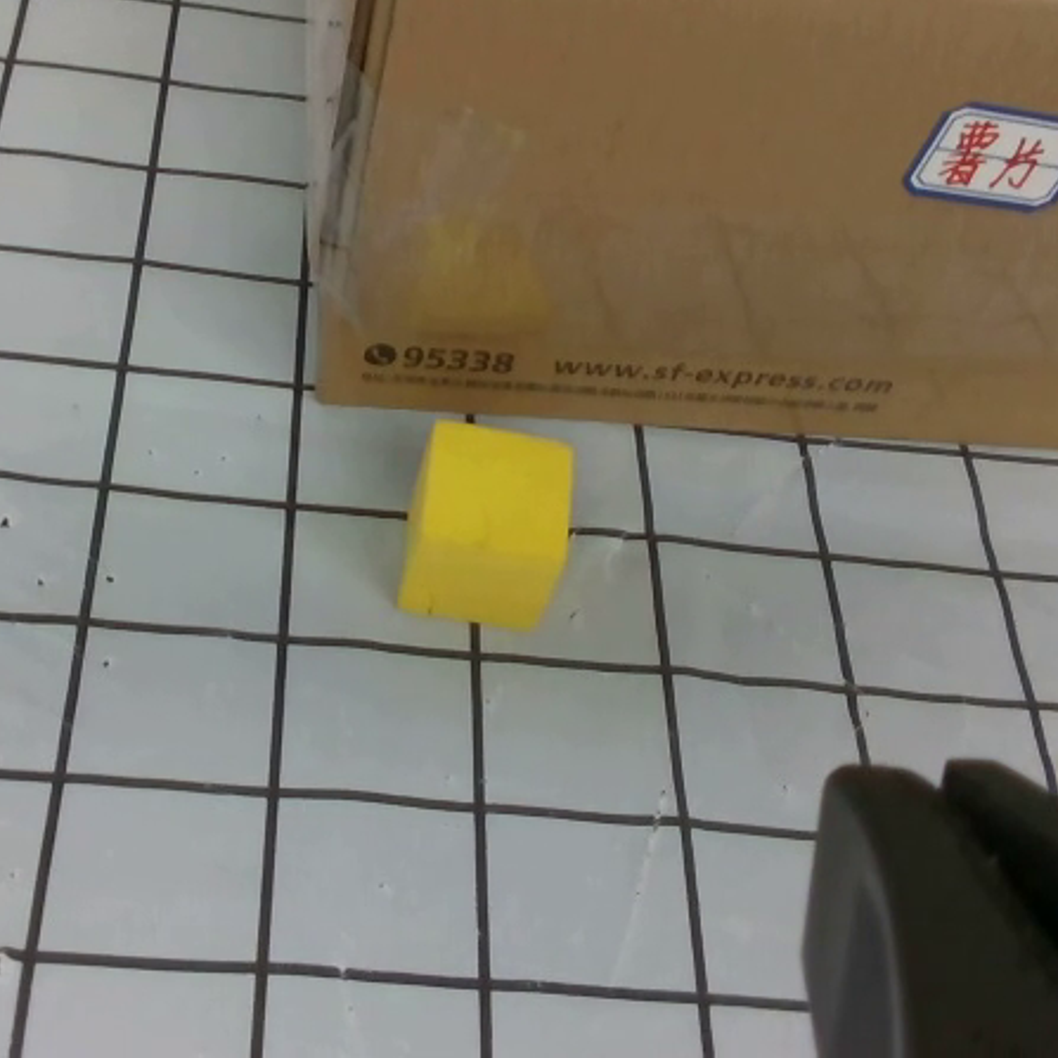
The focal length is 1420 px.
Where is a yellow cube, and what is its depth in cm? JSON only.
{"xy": [488, 519], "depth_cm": 34.1}
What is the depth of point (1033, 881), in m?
0.09
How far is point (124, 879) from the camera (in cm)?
31.8
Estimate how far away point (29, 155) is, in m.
0.44
